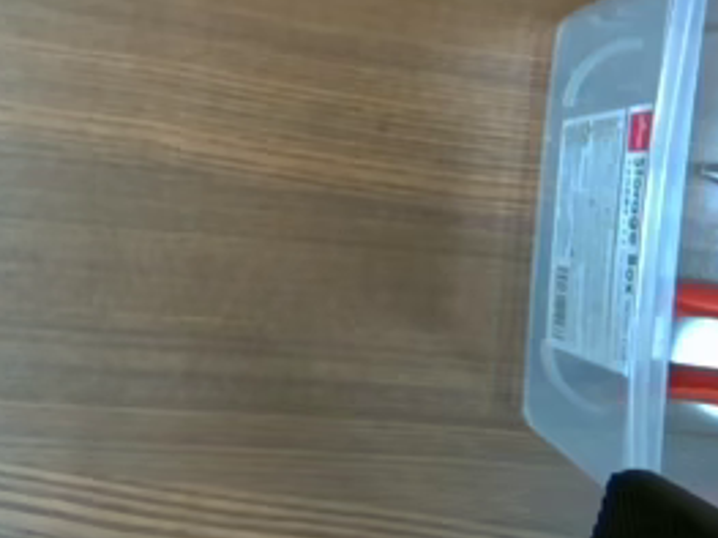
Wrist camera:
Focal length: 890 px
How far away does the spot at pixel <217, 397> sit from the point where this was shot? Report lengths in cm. I'd say 33.5cm.
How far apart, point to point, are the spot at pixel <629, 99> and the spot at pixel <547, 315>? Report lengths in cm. roughly 9.2cm
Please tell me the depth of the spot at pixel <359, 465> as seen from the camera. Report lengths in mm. I'd say 353mm.
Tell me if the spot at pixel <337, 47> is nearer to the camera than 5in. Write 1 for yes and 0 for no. 0
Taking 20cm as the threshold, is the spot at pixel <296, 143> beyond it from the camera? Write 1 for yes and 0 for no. 1
